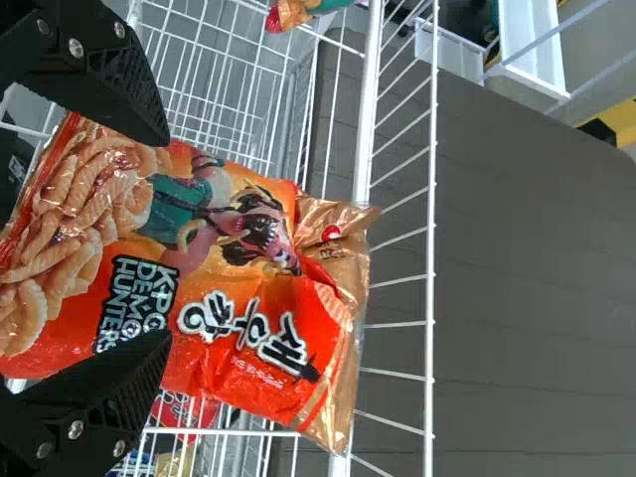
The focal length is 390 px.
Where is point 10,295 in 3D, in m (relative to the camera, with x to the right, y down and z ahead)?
(-0.146, 0.028, 0.182)

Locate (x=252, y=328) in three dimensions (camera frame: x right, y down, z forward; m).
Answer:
(-0.040, 0.053, 0.224)

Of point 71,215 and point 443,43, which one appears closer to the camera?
point 71,215

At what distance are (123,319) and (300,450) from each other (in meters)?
0.30

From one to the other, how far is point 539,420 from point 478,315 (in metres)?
0.18

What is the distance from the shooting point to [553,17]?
1317mm

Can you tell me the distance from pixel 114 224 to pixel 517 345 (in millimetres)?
572

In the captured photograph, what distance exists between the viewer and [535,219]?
66.0 centimetres

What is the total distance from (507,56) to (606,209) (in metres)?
0.64

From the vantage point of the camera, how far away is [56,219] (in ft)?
0.65

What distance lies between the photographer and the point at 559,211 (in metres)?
0.69

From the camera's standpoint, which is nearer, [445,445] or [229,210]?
[229,210]

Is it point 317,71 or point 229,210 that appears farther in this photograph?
point 317,71

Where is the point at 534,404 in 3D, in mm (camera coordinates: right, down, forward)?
(308, 247, 565)

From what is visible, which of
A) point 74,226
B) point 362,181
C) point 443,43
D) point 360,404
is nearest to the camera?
point 74,226

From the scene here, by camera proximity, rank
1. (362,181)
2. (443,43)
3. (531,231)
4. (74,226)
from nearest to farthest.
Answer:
(74,226) → (362,181) → (531,231) → (443,43)

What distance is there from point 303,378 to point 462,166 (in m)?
0.50

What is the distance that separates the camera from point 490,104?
68.4 centimetres

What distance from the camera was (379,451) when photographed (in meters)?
0.46

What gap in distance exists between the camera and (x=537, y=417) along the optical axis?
0.56 metres

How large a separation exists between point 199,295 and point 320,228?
8.7cm

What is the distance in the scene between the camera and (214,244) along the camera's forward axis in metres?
0.22

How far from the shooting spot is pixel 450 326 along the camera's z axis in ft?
1.77
